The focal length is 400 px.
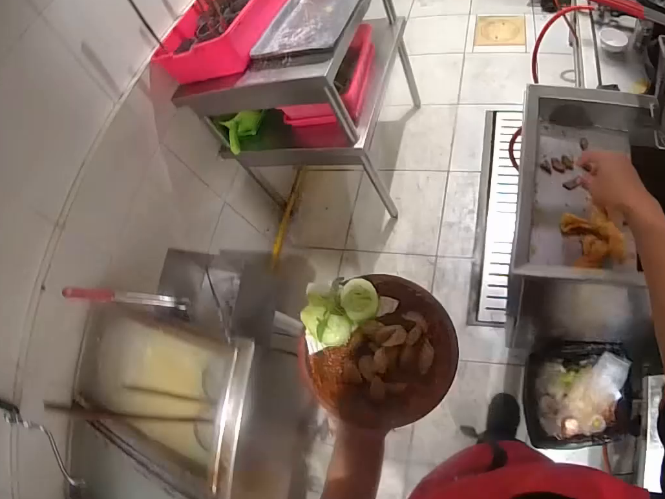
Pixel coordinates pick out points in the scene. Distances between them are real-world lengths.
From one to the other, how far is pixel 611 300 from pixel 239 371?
87.0 centimetres

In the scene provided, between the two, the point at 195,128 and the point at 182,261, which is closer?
the point at 182,261

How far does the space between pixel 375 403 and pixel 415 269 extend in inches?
45.61

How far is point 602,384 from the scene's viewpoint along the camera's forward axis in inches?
30.56

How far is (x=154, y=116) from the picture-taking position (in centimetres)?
117.9

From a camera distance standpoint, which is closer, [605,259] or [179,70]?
[605,259]

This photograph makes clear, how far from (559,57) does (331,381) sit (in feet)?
6.64

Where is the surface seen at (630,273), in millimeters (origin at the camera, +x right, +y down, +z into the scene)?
(433, 46, 468)

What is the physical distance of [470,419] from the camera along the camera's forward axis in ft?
4.05

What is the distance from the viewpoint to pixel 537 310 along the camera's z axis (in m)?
0.92

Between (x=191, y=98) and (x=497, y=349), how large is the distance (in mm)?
1369

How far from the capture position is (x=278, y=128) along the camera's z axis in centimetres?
145.2

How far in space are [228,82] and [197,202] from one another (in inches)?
18.02

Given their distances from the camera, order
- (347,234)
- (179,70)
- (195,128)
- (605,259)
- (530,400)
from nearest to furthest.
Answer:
(605,259) → (530,400) → (179,70) → (195,128) → (347,234)

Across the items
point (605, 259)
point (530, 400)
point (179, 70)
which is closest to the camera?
point (605, 259)

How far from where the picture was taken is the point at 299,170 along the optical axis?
73.86 inches

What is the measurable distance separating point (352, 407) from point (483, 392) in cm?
103.8

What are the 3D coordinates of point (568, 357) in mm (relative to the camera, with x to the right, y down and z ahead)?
(590, 299, 875)

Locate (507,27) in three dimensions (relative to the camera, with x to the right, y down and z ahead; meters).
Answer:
(0.989, -1.342, 1.950)

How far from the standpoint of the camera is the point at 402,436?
4.264 feet

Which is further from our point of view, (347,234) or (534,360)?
(347,234)

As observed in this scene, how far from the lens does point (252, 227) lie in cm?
169.9

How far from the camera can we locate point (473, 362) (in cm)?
131.9
